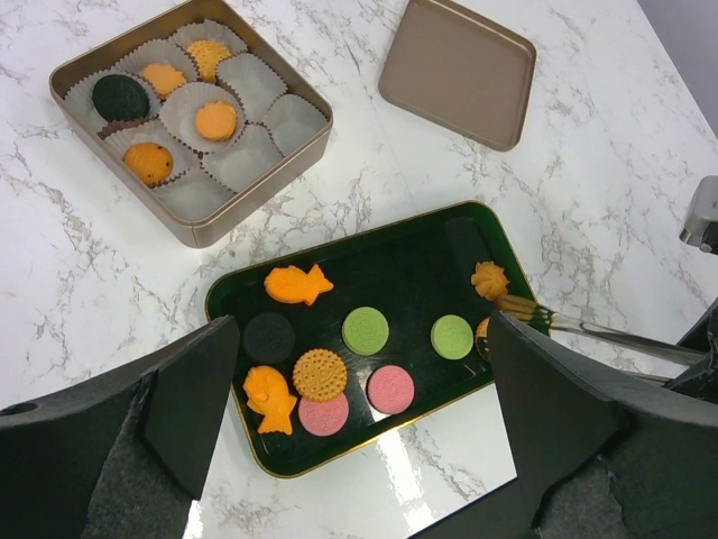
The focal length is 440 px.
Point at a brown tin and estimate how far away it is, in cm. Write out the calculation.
Pixel: (198, 235)
Opposite edges: (122, 35), (274, 194)
Span in pixels = sqrt((274 - 122)^2 + (194 - 35)^2) = 220 px
True span ≈ 19.7 cm
Distance from the camera = focal length * true span / span in pixels = 440 * 19.7 / 220 = 39.4 cm
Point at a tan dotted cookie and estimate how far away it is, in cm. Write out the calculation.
Pixel: (320, 370)
Opposite edges: (293, 375), (347, 375)
Span in pixels = 347 - 293 = 54 px
True span ≈ 4.7 cm
Distance from the camera = focal length * true span / span in pixels = 440 * 4.7 / 54 = 38.3 cm
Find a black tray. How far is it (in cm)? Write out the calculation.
Pixel: (407, 268)
Opposite edges: (348, 238), (408, 423)
Span in pixels = sqrt((408 - 348)^2 + (423 - 238)^2) = 194 px
True span ≈ 18.2 cm
Distance from the camera = focal length * true span / span in pixels = 440 * 18.2 / 194 = 41.3 cm
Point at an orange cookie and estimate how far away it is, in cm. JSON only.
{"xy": [163, 75], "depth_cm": 42.6}
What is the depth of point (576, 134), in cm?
57.8
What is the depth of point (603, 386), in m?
0.083
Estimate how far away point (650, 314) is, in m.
0.526
